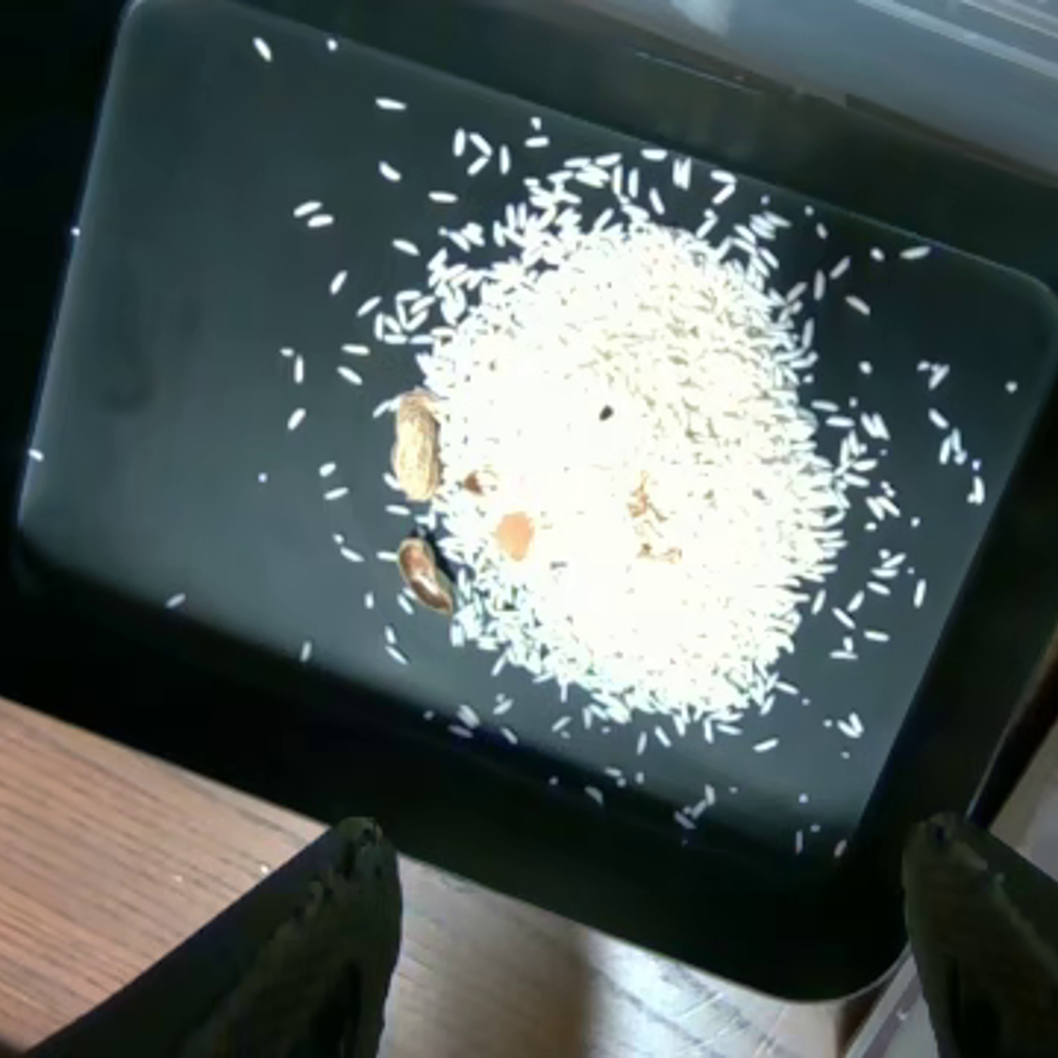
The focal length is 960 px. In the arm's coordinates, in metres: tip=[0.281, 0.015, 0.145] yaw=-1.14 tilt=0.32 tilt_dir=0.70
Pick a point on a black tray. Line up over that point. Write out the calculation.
Black tray: at (24, 559)
Spot straight below the gripper: (692, 575)
Gap right in the image ≈ -0.190 m
Gap up in the image ≈ -0.001 m
Image right, in the arm's axes = (cos(yaw), sin(yaw)) = (cos(-1.14), sin(-1.14)) = (0.418, -0.909)
Image up, in the arm's axes = (-sin(yaw), cos(yaw)) = (0.909, 0.418)
Move = gap right · image right + gap up · image up = -0.190 · (0.418, -0.909) + (-0.001) · (0.909, 0.418) = (-0.080, 0.172) m
Target = tip + move = (0.281, 0.015) + (-0.080, 0.172) = (0.201, 0.187) m
Length of the move = √((-0.080)² + 0.172²) = 0.190 m
Lined up to begin with (within 0.02 m)? 0.190 ≥ 0.02, so no
